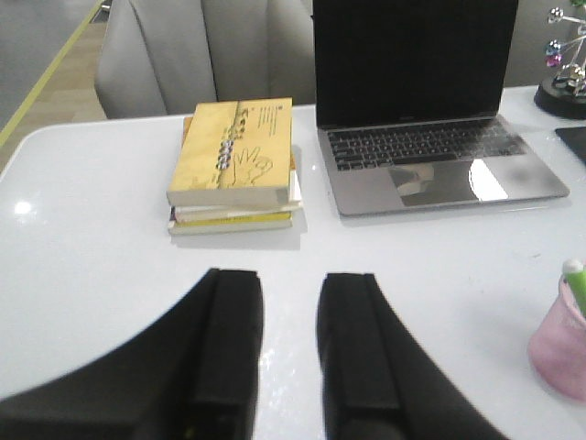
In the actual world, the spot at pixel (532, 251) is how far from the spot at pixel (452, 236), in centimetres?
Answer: 8.8 centimetres
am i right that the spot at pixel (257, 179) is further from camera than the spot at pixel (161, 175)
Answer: no
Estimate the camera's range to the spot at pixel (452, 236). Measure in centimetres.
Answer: 54.7 centimetres
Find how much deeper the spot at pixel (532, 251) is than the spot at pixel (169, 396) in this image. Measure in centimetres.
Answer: 45.8 centimetres
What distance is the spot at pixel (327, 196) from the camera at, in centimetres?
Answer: 61.1 centimetres
